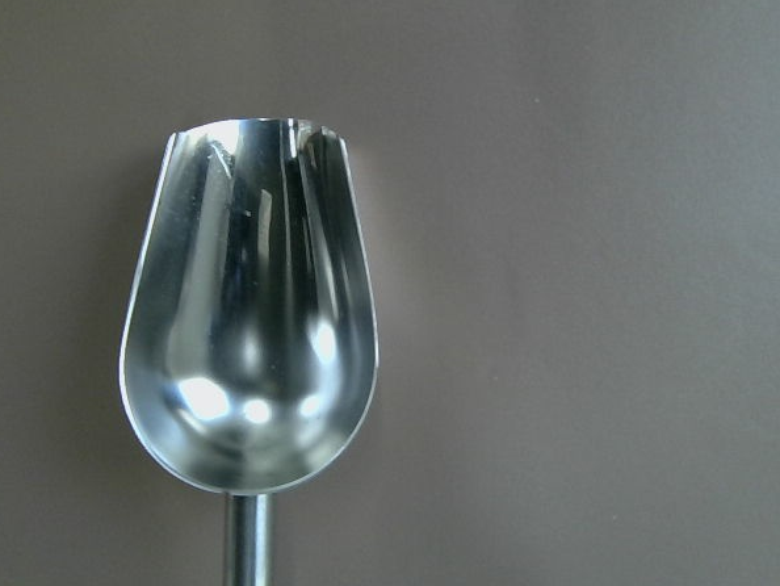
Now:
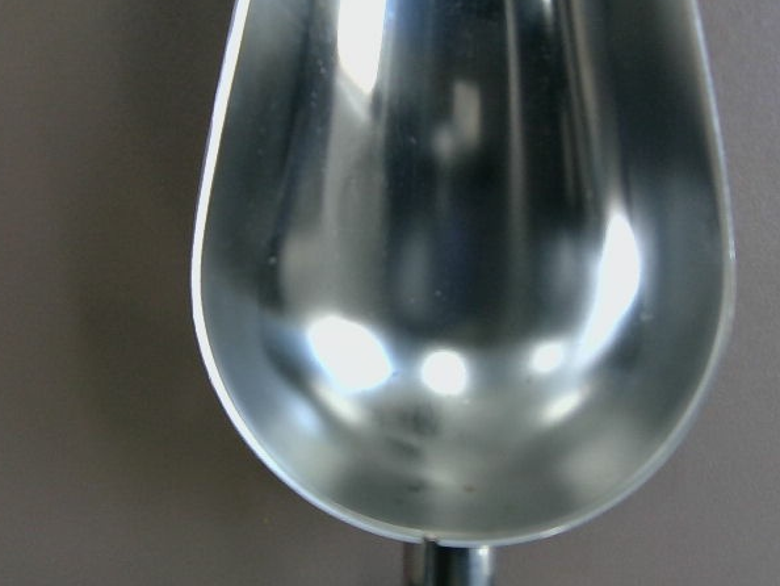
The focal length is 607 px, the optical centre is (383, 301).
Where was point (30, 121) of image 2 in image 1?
[46, 267]
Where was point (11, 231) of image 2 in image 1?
[33, 326]
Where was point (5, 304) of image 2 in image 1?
[28, 367]
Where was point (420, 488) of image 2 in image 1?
[242, 471]
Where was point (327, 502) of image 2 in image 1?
[187, 476]
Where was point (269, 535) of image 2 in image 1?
[175, 508]
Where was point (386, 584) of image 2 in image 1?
[245, 540]
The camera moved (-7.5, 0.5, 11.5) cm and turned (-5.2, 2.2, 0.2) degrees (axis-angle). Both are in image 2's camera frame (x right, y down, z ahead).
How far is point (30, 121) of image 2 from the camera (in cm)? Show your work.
Match in image 1: (46, 267)
Lens distortion: small
Corrected for the turn = (46, 267) rotated by (5.2, -2.2, -0.2) degrees = (11, 211)
Disparity in y = 211 - 121 = 90 px
Pixels from centre = 211 - 301 = -90 px
Depth = (focal length × move down - pixels from centre × move ahead) / disparity = (607 × 0.5 - (-90) × 11.5) / 90 = (303.5 - (-1035)) / 90 = 1338.5 / 90 = 14.9 cm
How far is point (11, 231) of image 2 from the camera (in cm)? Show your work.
Match in image 1: (33, 326)
Lens distortion: small
Corrected for the turn = (33, 326) rotated by (5.2, -2.2, -0.2) degrees = (1, 272)
Disparity in y = 272 - 231 = 41 px
Pixels from centre = 272 - 301 = -29 px
Depth = (focal length × move down - pixels from centre × move ahead) / disparity = (607 × 0.5 - (-29) × 11.5) / 41 = (303.5 - (-333.5)) / 41 = 637 / 41 = 15.5 cm
